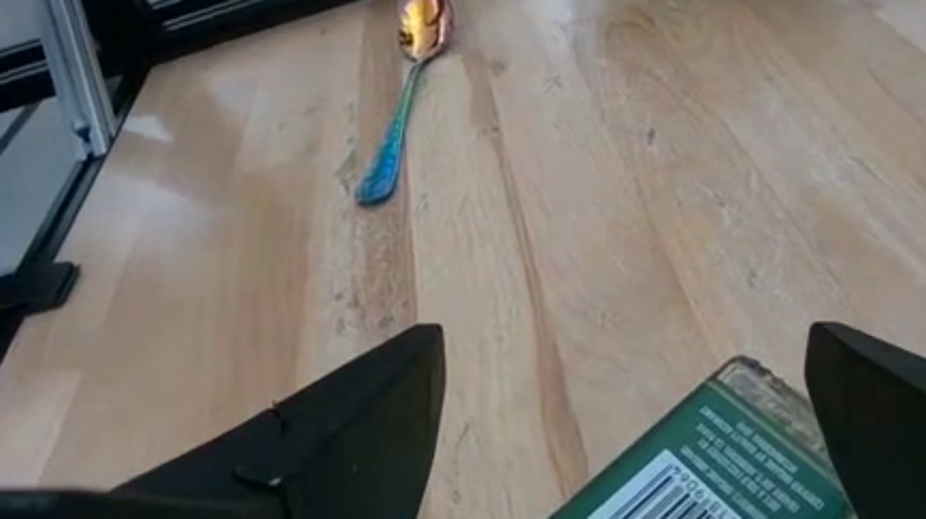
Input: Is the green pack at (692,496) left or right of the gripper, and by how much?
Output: 17 mm right
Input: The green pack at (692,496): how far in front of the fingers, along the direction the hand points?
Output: 16 mm
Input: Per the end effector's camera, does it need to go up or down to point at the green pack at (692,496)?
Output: Down
